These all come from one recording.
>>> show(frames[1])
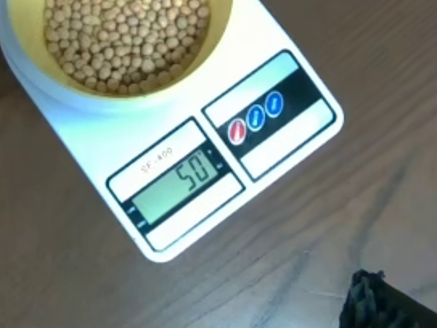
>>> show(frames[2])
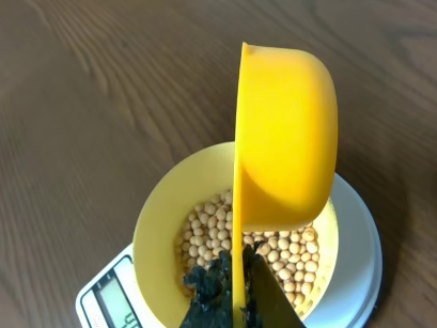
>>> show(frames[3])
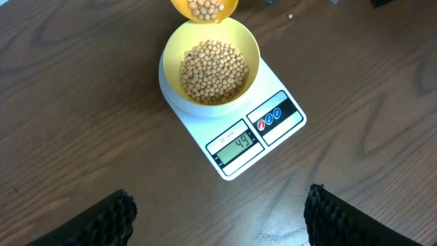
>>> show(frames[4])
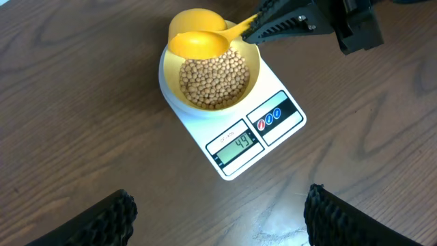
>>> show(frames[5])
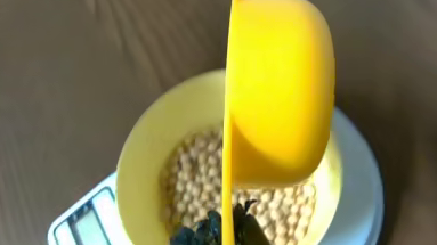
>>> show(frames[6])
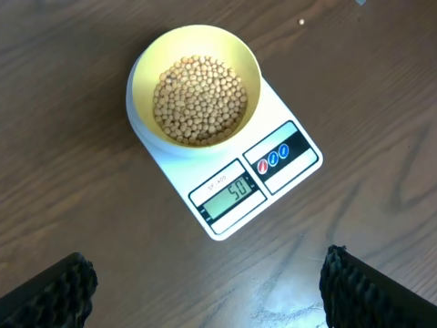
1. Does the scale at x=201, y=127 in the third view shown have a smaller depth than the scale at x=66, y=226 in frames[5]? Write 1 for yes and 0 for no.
0
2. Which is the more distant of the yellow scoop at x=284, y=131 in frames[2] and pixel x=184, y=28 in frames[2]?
pixel x=184, y=28 in frames[2]
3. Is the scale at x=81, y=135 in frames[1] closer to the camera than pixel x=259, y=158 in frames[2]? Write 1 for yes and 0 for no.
0
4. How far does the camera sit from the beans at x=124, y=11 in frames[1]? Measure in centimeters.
~29.3 centimeters
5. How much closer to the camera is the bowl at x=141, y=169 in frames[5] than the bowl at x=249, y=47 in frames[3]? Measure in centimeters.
6.5 centimeters
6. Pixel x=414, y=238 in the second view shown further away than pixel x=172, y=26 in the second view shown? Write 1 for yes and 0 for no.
0
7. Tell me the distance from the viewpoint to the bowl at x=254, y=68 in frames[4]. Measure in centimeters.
~28.3 centimeters
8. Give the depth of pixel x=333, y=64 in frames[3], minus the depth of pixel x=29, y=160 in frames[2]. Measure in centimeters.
-5.4 centimeters
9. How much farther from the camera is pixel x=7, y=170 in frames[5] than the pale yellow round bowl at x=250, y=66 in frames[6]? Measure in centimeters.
5.0 centimeters
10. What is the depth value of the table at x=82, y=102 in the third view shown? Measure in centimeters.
~35.3 centimeters
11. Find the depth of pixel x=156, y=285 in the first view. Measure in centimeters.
~32.8 centimeters
